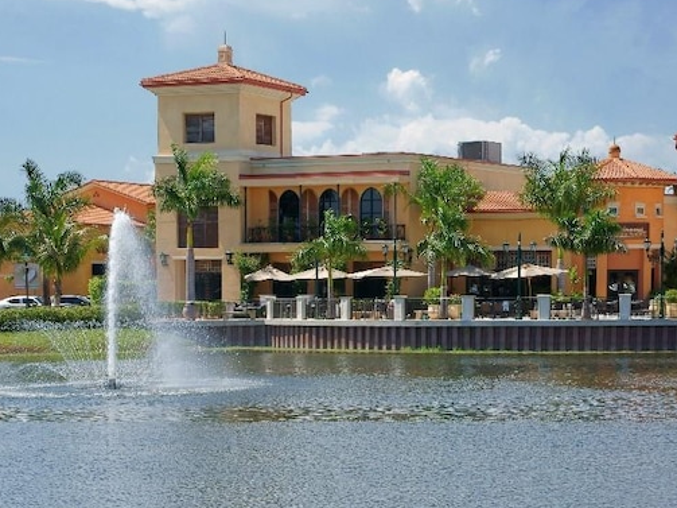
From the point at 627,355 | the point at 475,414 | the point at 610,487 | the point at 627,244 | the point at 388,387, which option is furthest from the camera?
the point at 627,244

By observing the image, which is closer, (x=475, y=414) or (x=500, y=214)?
(x=475, y=414)

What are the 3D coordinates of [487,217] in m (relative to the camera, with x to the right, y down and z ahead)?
(7.60, -1.85, 73.70)

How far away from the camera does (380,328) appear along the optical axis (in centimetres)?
6400

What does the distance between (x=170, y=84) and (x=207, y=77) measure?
2.04 m

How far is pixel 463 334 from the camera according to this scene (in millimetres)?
62623

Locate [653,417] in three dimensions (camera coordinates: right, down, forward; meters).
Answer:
(8.88, 4.59, 40.97)

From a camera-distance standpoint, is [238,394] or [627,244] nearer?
[238,394]

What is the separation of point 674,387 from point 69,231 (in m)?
33.7

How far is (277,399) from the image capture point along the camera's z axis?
45531 millimetres

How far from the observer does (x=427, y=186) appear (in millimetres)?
69942

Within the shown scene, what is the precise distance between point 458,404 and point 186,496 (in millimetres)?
15016

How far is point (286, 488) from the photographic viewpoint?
102 feet

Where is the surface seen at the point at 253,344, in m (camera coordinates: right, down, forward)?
(-3.94, 4.19, 67.22)

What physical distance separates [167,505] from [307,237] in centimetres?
4504

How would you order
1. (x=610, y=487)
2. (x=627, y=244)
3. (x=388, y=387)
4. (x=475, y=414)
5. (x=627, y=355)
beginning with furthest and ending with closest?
(x=627, y=244), (x=627, y=355), (x=388, y=387), (x=475, y=414), (x=610, y=487)

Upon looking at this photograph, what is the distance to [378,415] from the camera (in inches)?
1641

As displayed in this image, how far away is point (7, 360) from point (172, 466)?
3005 centimetres

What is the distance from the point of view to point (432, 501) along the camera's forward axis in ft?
97.4

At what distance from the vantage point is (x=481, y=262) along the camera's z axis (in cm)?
7120

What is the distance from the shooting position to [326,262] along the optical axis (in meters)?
70.1

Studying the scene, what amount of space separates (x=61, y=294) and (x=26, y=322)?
12.7 metres
